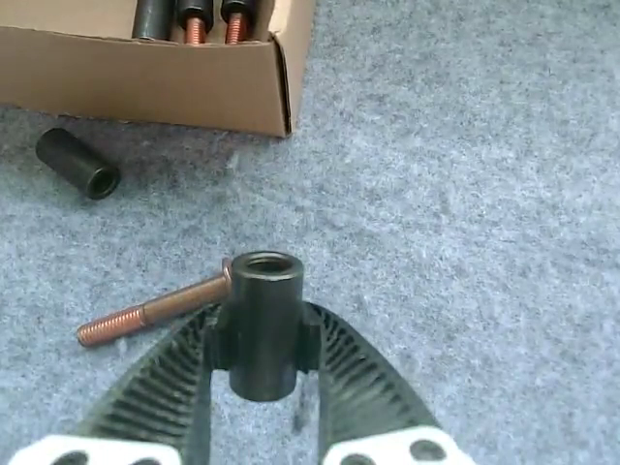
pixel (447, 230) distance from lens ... 0.19 meters
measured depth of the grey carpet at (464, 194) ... 0.20 meters
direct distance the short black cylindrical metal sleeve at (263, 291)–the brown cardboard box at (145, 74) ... 0.11 meters
